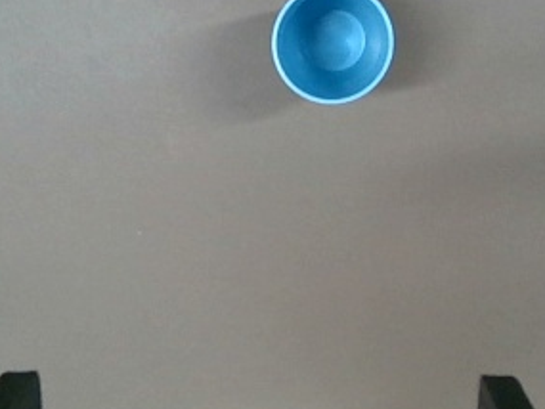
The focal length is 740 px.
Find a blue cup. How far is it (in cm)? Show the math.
Position in the image: (331, 41)
Opposite edges: (272, 43), (392, 43)
Size in pixels = 392 − 272 = 120 px
Actual size ≈ 8.2 cm
Depth = focal length × actual size ÷ size in pixels = 740 × 8.2 ÷ 120 = 50.6 cm
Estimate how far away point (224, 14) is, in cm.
57.5
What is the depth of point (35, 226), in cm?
60.3
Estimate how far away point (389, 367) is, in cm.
61.7
